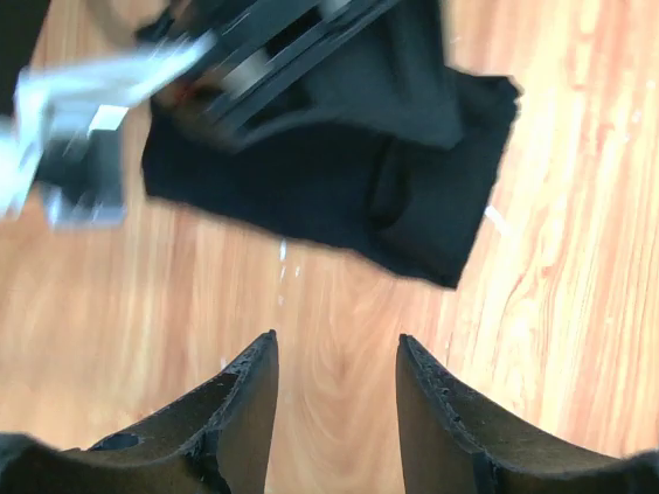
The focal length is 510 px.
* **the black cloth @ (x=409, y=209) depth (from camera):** 242 mm
